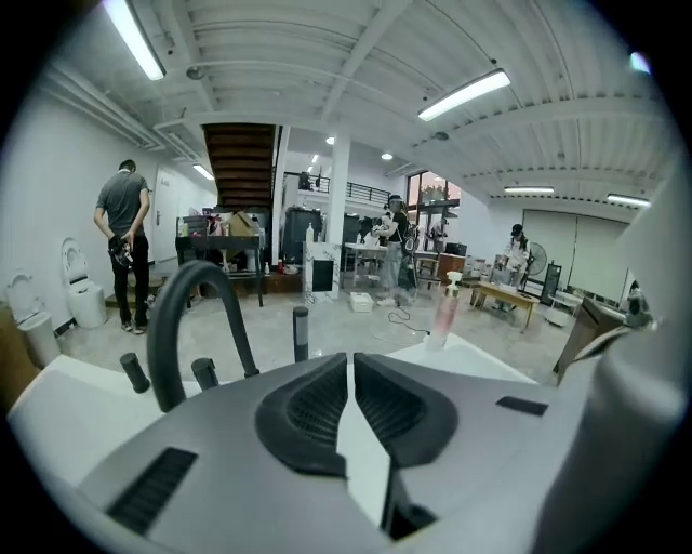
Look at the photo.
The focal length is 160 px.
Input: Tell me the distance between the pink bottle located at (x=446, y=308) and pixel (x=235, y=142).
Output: I'd say 3.57 meters.
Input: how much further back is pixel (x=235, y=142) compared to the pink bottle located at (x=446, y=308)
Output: by 1.55 meters
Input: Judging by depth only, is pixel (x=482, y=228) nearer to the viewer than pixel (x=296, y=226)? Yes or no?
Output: No
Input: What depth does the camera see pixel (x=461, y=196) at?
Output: It's about 4.71 meters away.
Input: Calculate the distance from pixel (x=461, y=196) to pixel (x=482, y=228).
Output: 1.41 meters
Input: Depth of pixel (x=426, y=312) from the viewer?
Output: That's 2.11 meters.
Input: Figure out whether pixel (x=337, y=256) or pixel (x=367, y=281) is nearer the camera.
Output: Pixel (x=337, y=256) is in front.
